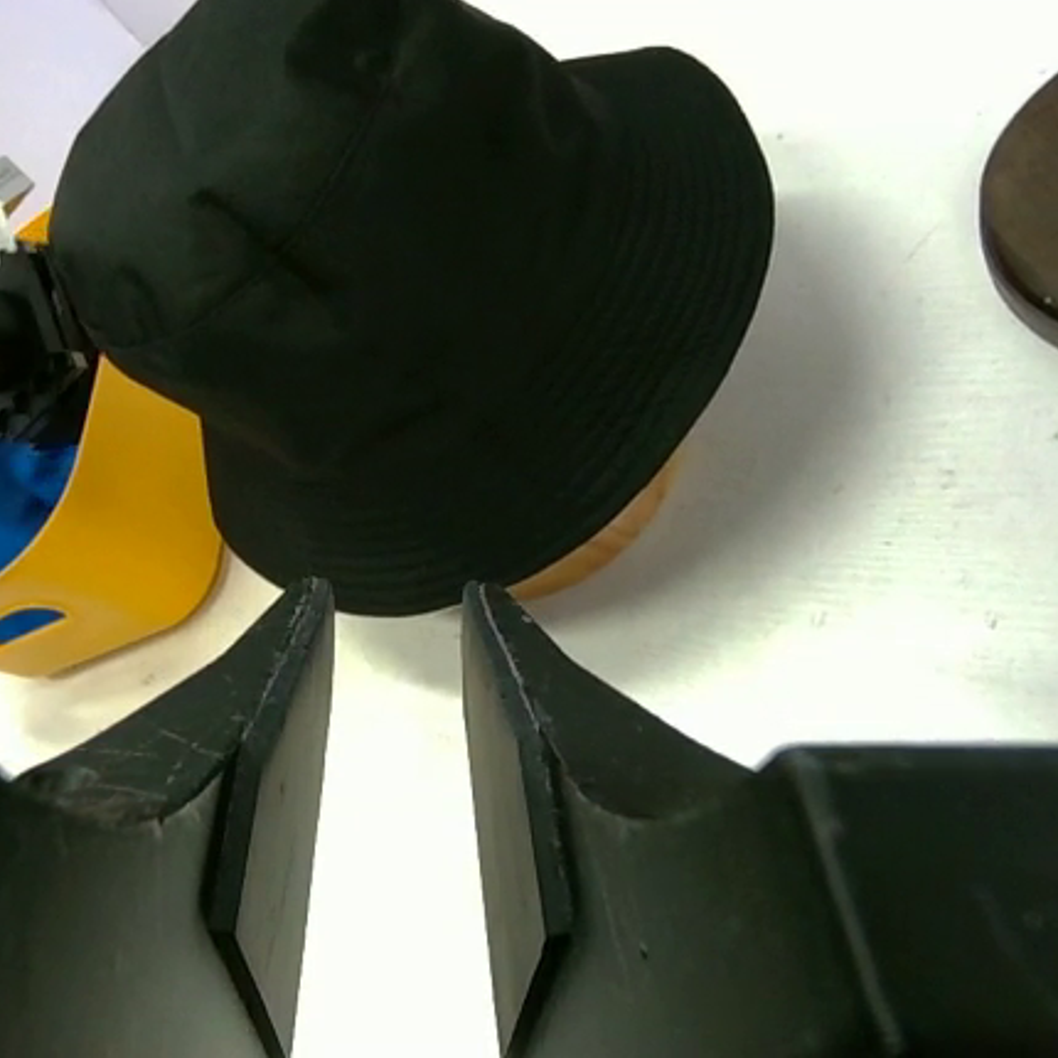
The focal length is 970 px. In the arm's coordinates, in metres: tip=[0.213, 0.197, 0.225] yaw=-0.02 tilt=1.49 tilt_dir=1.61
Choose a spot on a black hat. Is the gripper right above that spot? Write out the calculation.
Black hat: at (439, 269)
Going straight down, the gripper lands at: (838, 858)
Offset right in the image: about -0.026 m
Offset up in the image: about 0.133 m
Image right, in the arm's axes = (cos(yaw), sin(yaw)) = (cos(-0.02), sin(-0.02)) = (1.000, -0.020)
Image up, in the arm's axes = (-sin(yaw), cos(yaw)) = (0.020, 1.000)
Move = offset right * image right + offset up * image up = -0.026 * (1.000, -0.020) + 0.133 * (0.020, 1.000) = (-0.023, 0.134) m
New position = tip + move = (0.213, 0.197) + (-0.023, 0.134) = (0.190, 0.331) m
Distance to move = sqrt((-0.023)^2 + 0.134^2) = 0.136 m
Lined up (within 0.02 m)? 0.136 >= 0.02, so no
